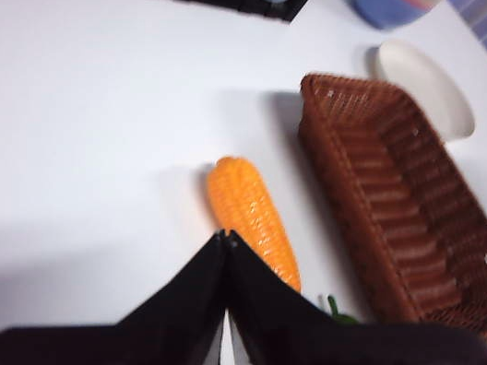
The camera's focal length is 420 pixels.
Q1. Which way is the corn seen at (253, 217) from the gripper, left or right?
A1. Right

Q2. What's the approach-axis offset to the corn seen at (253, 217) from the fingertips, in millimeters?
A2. 184 mm

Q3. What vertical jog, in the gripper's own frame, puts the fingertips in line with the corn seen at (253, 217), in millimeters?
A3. Down 85 mm

